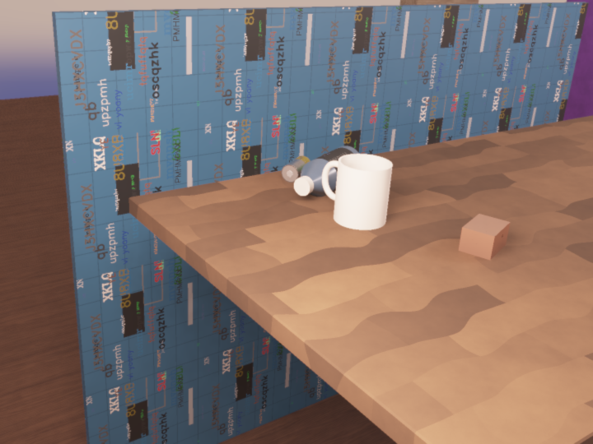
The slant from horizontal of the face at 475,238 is 90 deg.
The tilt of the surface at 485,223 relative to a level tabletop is 0 deg.
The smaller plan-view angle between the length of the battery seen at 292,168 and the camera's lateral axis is 67 deg.
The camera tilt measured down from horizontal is 23 deg.
